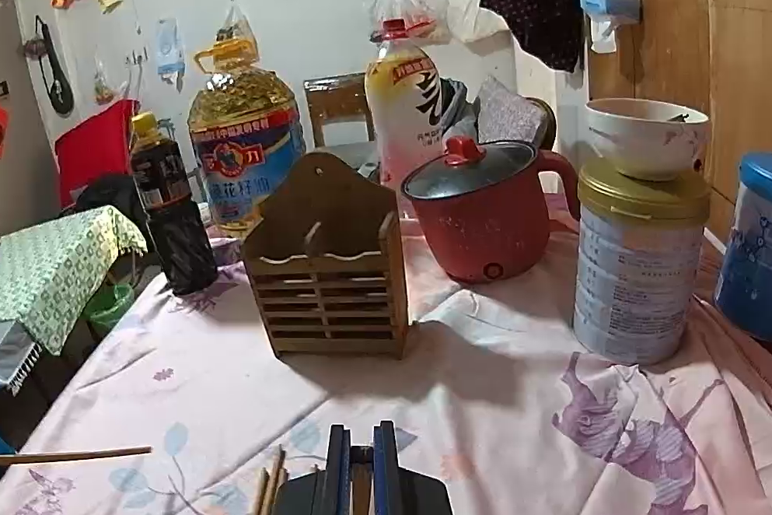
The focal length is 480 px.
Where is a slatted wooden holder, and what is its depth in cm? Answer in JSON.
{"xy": [325, 267], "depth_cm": 43.8}
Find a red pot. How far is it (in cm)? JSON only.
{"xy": [480, 207], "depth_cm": 49.0}
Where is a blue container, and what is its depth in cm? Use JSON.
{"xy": [752, 281], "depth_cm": 37.4}
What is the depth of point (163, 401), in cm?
47.8
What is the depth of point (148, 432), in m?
0.439
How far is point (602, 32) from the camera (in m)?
0.770
